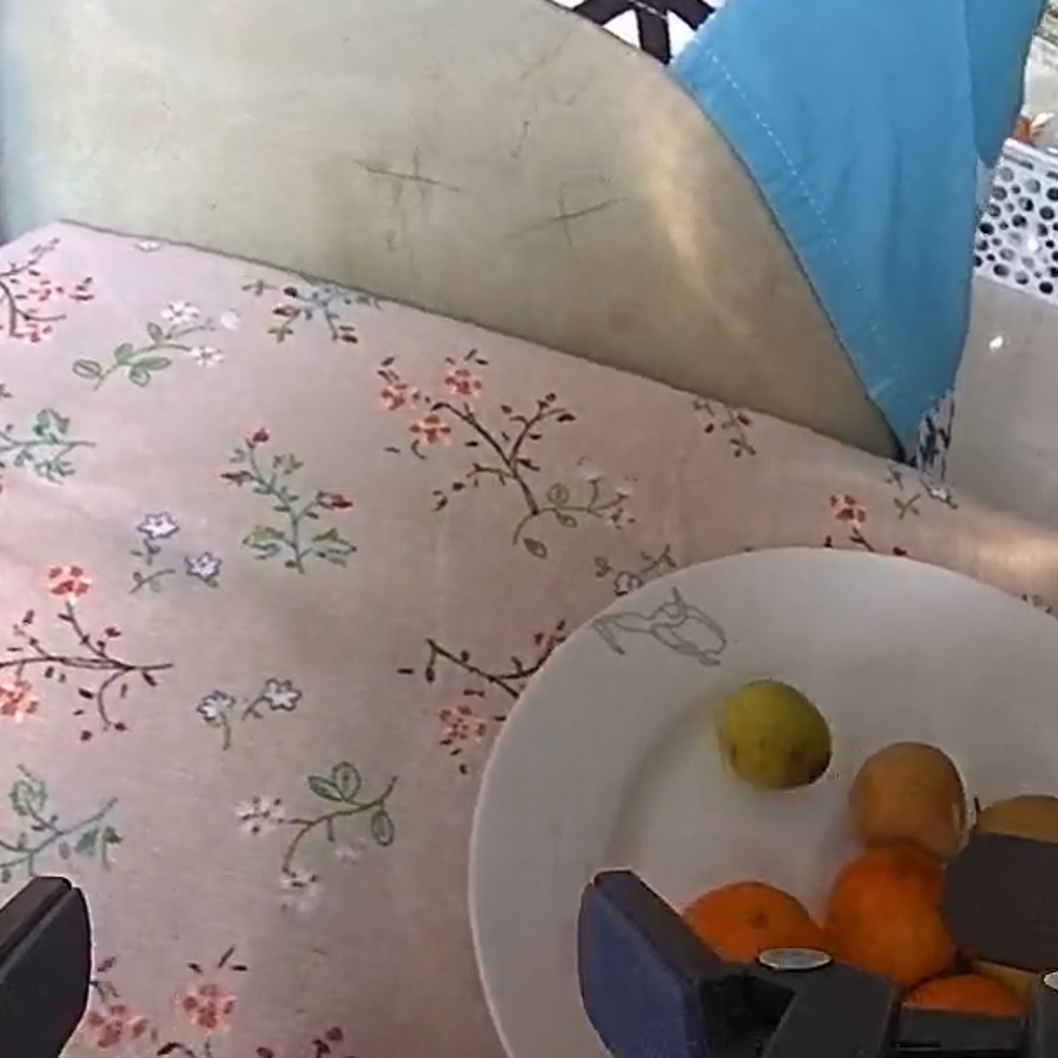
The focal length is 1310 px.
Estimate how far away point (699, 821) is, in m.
0.283
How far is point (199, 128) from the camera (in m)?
0.402
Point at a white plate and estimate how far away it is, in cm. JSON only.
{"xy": [600, 773], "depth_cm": 28.5}
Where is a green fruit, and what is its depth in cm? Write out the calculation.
Pixel: (774, 741)
Edge pixels: (776, 682), (776, 788)
Size in the image = 788 - 682 = 106 px
Physical size ≈ 2.4 cm
Distance from the camera = focal length × physical size / size in the image = 1310 × 2.4 / 106 = 29.7 cm
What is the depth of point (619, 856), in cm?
27.4
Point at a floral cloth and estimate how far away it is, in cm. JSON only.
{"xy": [164, 576], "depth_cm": 33.2}
